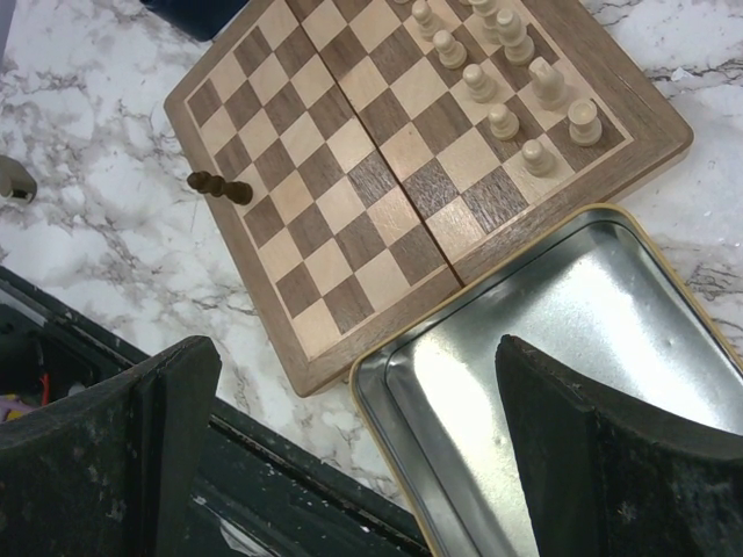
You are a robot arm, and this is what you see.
**distance from fingertips to the board seen at 319,107?**
10.1 inches

**Does the metal tray seen at 589,296 appear on the left or right relative to the tool tip?**
right

